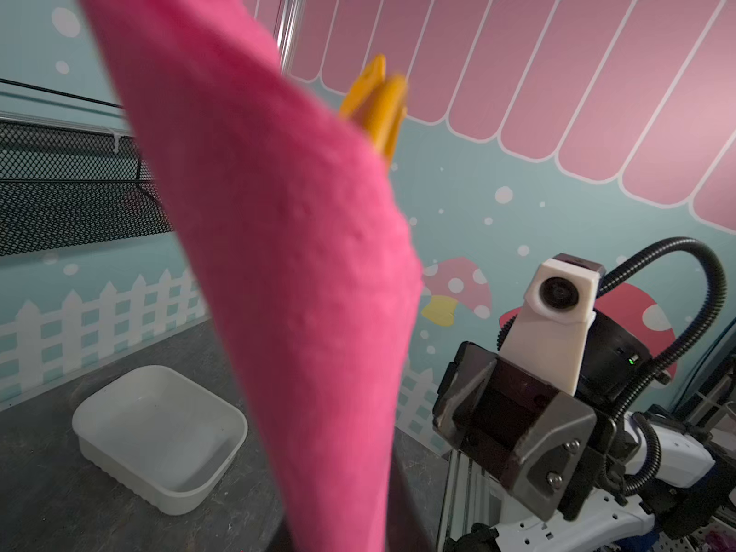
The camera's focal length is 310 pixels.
Using depth, how far is the spot at (515, 510) from the spot at (61, 496)? A rough figure will do.
=> That's roughly 64 cm.
For this photo, is the spot at (114, 389) or the spot at (13, 118) closer to the camera?
=> The spot at (13, 118), it seems.
From where this photo was taken, how far away is the spot at (173, 374)? A rough figure will do.
=> It's about 58 cm away.
